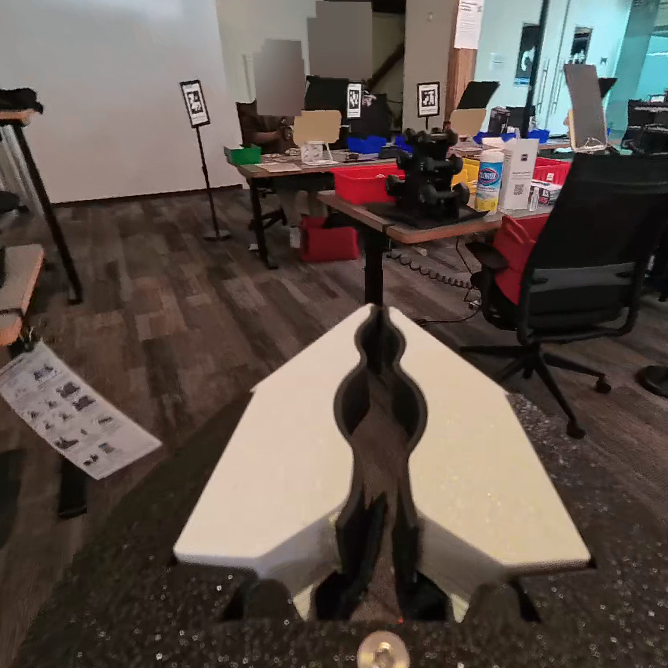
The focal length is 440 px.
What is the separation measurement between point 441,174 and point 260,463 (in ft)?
5.294

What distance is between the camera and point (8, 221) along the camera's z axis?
4.871 metres

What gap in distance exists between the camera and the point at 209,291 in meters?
3.072

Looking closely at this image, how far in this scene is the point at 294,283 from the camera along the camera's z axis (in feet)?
10.364

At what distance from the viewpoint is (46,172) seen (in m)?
5.112

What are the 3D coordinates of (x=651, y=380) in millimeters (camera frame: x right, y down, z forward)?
(1485, 215, 1894)

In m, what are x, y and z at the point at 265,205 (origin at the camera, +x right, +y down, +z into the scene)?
(-0.738, -1.442, 5.165)

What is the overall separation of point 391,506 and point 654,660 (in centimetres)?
148.7

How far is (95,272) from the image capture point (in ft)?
11.459

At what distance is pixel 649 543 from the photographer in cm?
6.0

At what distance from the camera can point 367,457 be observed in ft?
5.366

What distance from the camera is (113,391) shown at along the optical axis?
2.106 metres

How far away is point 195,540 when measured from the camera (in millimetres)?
67

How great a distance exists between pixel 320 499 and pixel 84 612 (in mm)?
34

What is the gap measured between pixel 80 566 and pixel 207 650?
0.086ft

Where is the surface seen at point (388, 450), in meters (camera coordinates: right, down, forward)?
(0.219, 0.450, 1.662)
